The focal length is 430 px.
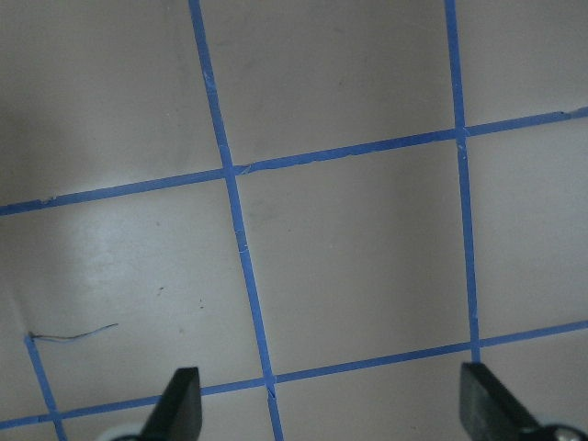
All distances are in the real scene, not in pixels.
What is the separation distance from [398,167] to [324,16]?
0.533 ft

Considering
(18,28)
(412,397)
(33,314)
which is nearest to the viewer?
(18,28)

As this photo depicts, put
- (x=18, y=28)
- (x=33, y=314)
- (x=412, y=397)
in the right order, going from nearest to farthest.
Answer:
(x=18, y=28)
(x=33, y=314)
(x=412, y=397)

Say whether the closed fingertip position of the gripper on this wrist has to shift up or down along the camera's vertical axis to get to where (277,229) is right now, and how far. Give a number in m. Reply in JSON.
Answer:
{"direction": "up", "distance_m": 0.049}

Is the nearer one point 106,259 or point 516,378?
point 106,259

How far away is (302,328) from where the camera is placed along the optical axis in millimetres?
474

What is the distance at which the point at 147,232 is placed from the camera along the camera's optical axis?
0.441 meters

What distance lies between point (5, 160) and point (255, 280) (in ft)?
0.901

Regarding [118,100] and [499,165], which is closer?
[118,100]

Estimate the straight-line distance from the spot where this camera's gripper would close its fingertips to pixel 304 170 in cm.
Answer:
29.6

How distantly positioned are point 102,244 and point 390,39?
1.160 ft

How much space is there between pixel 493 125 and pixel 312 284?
0.816ft

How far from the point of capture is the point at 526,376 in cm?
50.2

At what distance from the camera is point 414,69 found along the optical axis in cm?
41.9

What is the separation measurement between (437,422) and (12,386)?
0.489 m

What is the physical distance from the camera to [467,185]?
17.59 inches

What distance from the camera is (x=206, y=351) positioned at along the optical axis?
47.4 cm

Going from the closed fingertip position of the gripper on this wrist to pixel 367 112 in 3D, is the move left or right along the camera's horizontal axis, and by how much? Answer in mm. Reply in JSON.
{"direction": "right", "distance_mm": 59}

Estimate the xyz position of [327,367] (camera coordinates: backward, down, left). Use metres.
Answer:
(-0.486, 0.168, -0.036)

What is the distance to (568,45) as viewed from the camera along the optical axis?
42.1 centimetres

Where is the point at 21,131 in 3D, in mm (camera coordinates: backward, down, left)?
(-412, -86, 266)

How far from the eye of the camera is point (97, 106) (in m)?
0.411

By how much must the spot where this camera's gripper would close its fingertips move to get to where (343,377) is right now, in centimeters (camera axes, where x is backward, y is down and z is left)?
(-33.0, 12.2, -4.2)

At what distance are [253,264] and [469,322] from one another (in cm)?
25.2

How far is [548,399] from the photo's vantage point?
1.675 feet

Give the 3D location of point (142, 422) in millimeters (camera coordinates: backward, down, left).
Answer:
(-490, 232, 176)

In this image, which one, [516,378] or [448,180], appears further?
[516,378]
